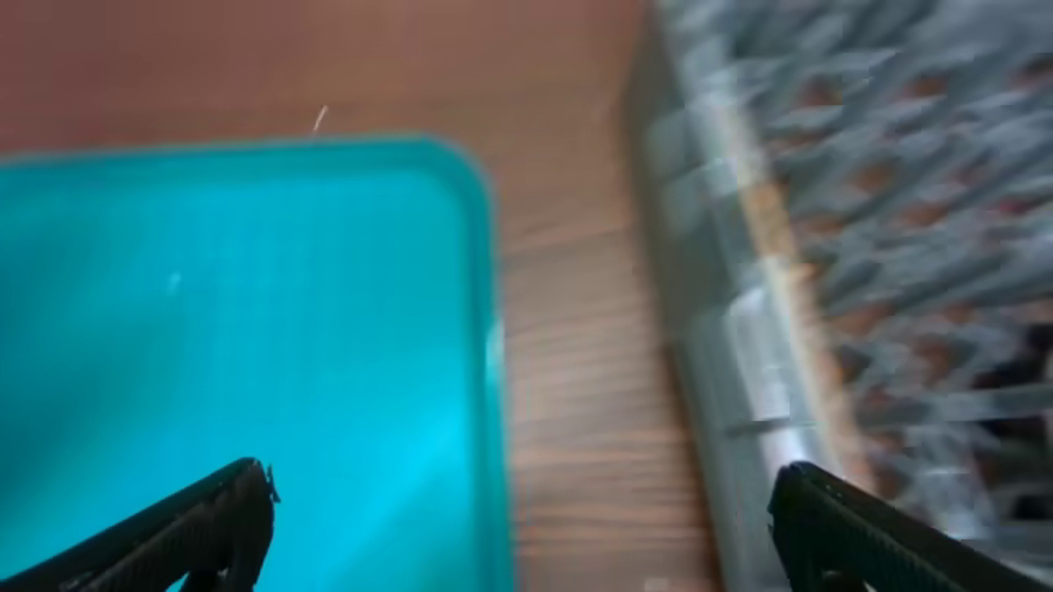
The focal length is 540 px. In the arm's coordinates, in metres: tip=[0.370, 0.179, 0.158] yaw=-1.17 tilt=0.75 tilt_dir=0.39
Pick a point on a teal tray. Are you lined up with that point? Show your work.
Teal tray: at (250, 303)
Where the gripper would land, going straight down: (518, 478)
Gap right in the image ~ -0.142 m
Gap up in the image ~ 0.087 m
Image right, in the arm's axes = (cos(yaw), sin(yaw)) = (cos(-1.17), sin(-1.17)) = (0.390, -0.921)
Image up, in the arm's axes = (-sin(yaw), cos(yaw)) = (0.921, 0.390)
Move = gap right * image right + gap up * image up = -0.142 * (0.390, -0.921) + 0.087 * (0.921, 0.390) = (0.025, 0.165) m
Goal = tip + move = (0.370, 0.179) + (0.025, 0.165) = (0.395, 0.344) m
Length of the move = sqrt(0.025**2 + 0.165**2) = 0.167 m
Lined up (within 0.02 m)? 0.167 >= 0.02, so no
